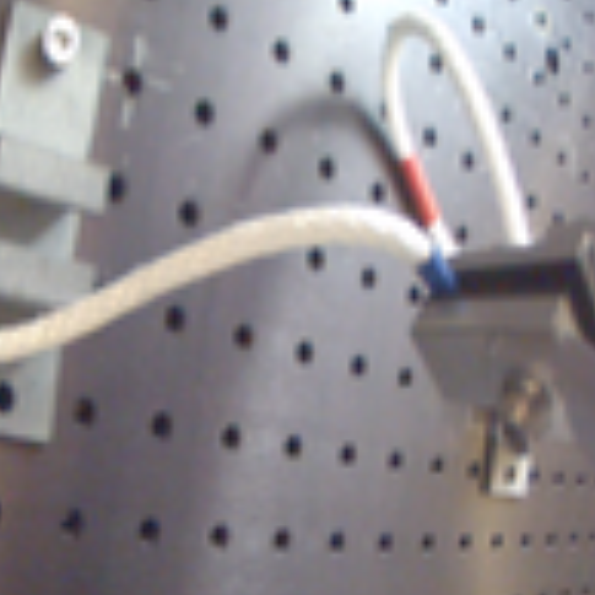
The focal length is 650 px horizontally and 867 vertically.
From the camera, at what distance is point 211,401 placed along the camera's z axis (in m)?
0.196

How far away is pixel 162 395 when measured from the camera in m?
0.187

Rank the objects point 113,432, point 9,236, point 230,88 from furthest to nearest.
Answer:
point 230,88 → point 113,432 → point 9,236

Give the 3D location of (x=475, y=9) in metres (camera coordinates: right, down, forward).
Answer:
(0.079, -0.097, 0.269)

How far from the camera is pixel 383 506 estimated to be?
238 millimetres

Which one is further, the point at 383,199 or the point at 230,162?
the point at 383,199

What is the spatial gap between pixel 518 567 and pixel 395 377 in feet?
0.379

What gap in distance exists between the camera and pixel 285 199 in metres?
0.211

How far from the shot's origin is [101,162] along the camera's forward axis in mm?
175

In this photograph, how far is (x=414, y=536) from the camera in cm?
24.8

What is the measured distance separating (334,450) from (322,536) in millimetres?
23

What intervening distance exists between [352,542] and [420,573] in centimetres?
4.0

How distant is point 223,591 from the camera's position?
0.198 meters

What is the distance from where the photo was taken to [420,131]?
24.8 centimetres

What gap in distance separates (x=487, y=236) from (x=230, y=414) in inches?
5.31

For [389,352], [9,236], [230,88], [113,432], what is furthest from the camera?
[389,352]

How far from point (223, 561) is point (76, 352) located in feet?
0.228

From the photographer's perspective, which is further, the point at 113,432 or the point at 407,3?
the point at 407,3

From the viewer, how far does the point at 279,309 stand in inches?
8.28

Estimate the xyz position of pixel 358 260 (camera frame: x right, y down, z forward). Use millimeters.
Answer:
(22, -10, 230)

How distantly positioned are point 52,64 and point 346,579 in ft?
0.541

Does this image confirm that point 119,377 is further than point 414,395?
No

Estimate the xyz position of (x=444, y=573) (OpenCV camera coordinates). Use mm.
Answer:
(62, 88, 260)
